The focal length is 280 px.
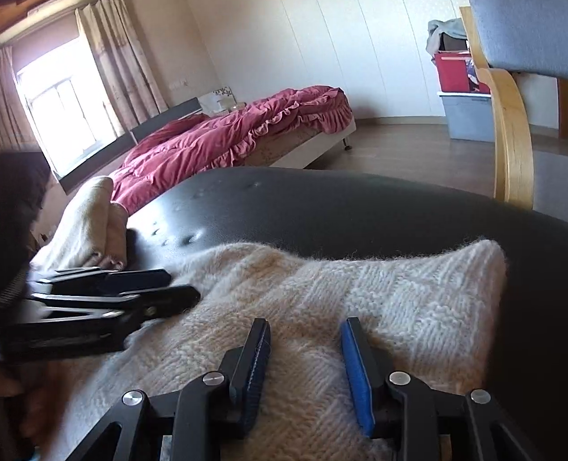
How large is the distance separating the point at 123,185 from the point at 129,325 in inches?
52.10

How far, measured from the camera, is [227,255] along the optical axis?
0.669ft

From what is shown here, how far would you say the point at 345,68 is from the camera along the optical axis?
7.418 feet

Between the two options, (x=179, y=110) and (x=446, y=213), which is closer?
(x=446, y=213)

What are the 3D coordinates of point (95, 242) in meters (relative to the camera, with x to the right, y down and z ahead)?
(-0.305, 0.011, 0.367)

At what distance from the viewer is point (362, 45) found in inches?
78.60

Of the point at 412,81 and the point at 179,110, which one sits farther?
the point at 179,110

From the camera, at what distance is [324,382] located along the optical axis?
101 millimetres

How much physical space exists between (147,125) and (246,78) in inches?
52.17

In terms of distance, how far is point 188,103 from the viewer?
9.923 feet

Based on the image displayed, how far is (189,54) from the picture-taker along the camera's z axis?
2953mm

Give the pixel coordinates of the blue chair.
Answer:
[554,38]

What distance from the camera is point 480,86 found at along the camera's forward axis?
126.0cm

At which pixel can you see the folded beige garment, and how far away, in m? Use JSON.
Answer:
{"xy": [89, 222], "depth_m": 0.390}

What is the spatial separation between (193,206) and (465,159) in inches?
63.21

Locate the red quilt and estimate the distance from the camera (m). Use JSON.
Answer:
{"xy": [236, 137], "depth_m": 1.250}

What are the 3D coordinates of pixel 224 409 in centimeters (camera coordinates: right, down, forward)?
(-1.9, 5.3, 6.9)

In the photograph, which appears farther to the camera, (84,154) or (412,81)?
(84,154)

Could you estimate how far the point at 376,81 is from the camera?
215.3cm

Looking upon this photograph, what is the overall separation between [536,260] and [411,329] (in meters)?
0.142
